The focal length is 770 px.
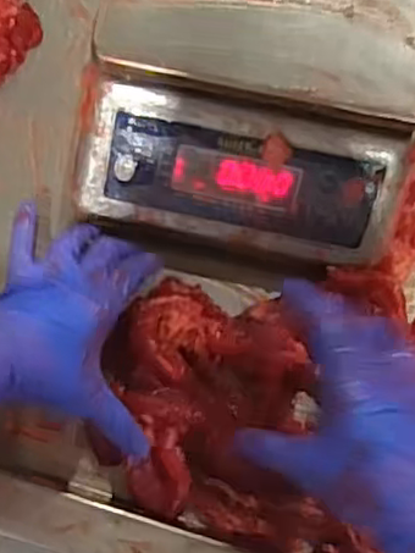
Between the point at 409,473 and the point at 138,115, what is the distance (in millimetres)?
283

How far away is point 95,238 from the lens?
21.05 inches

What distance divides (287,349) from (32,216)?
198 millimetres

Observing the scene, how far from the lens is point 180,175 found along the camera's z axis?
541 mm

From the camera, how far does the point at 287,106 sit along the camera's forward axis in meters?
0.52

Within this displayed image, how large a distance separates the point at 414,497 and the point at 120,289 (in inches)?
8.46

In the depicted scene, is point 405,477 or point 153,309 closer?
point 405,477

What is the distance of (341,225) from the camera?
55.5 cm

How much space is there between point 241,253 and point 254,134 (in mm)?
85

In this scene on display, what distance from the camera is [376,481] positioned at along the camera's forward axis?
41.8cm

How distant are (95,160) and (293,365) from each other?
0.20 metres

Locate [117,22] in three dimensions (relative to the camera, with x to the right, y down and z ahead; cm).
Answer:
(-5.8, -15.8, 50.9)

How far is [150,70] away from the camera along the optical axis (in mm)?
516

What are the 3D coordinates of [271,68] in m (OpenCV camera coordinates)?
(0.039, -0.130, 0.521)

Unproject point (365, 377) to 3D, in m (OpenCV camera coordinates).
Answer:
(0.089, 0.059, 0.447)

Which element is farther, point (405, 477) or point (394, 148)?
point (394, 148)

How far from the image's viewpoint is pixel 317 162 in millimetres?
534

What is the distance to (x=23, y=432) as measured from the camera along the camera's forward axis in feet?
1.75

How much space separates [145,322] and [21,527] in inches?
6.31

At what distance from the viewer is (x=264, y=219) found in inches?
21.94
